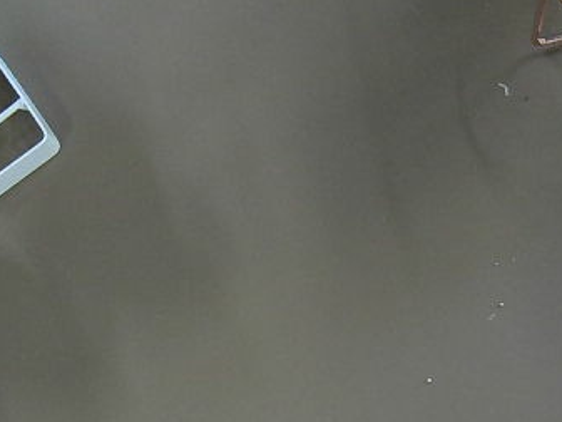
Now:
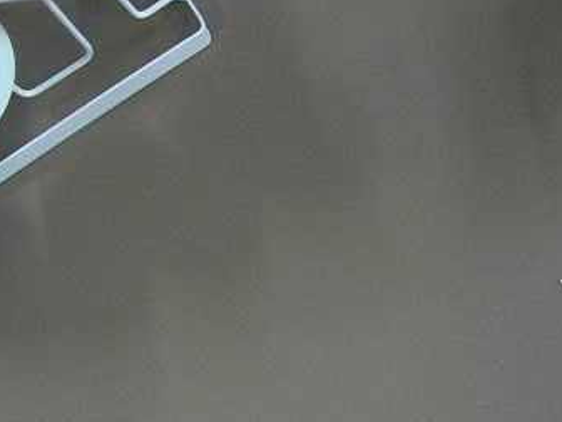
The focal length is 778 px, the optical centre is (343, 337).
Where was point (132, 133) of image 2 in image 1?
out of view
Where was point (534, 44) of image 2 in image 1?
[390, 130]
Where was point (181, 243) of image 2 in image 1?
[34, 360]
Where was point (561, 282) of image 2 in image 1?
[428, 380]
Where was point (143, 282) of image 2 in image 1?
out of view
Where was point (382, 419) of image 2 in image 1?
out of view
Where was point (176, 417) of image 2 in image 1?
out of view
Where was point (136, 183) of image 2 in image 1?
out of view
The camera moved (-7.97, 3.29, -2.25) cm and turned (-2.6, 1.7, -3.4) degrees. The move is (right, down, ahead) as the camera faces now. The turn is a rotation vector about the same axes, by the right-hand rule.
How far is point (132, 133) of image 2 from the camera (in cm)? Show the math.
In image 1: out of view, so can't triangulate
Estimated depth ~ 40.9 cm
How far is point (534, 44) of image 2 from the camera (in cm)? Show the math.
In image 1: (390, 130)
Lens distortion: small
Corrected for the turn = (390, 130) rotated by (2.6, -1.7, 3.4) degrees = (381, 95)
Disparity in x = 381 - 534 = -153 px
Pixels from centre = 381 - 343 = 38 px
Depth = (focal length * move right - pixels from centre * move ahead) / disparity = (778 * (-7.97) - 38 * (-2.25)) / (-153) = (-6200.66 - (-85.5)) / (-153) = -6115.16 / (-153) = 40.0 cm
